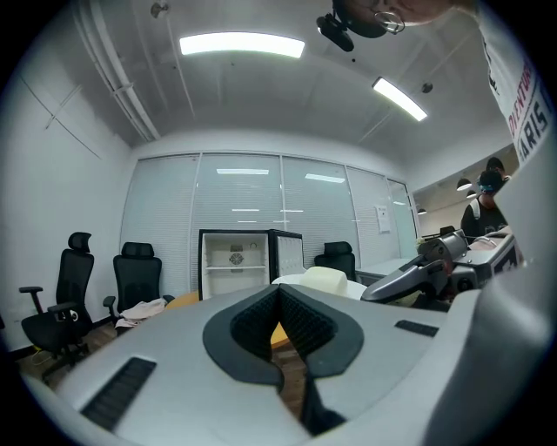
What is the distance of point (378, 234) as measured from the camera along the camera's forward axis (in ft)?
5.906

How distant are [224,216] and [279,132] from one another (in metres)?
1.527

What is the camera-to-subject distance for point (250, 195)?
4.921 ft

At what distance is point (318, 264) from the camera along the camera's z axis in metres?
1.385

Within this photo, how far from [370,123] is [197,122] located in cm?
334.0

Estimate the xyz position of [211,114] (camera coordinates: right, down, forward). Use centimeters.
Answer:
(-108.8, -175.3, 166.0)

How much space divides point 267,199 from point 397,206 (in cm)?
255.7

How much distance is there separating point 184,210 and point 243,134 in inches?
52.53

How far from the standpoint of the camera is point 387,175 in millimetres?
2193

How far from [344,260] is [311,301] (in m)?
1.569

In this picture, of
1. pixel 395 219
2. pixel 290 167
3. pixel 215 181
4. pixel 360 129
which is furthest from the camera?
pixel 360 129

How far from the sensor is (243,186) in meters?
1.508

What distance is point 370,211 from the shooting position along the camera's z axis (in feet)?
6.088

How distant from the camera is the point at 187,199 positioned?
4.396ft

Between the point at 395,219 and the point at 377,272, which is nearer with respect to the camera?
the point at 377,272

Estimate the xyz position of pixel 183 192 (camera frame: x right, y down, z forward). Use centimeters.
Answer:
(-113.3, -35.1, 134.6)

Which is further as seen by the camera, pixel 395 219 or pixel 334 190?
pixel 395 219

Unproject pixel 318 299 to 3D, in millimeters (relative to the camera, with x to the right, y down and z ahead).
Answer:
(27, 54, 81)

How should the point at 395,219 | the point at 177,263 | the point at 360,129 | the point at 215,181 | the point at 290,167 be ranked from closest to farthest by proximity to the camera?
the point at 177,263 < the point at 215,181 < the point at 290,167 < the point at 395,219 < the point at 360,129

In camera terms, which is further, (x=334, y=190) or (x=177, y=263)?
(x=334, y=190)

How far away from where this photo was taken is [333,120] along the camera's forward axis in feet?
7.113

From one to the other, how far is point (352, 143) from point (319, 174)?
49.57 inches

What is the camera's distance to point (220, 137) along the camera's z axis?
1.609 m
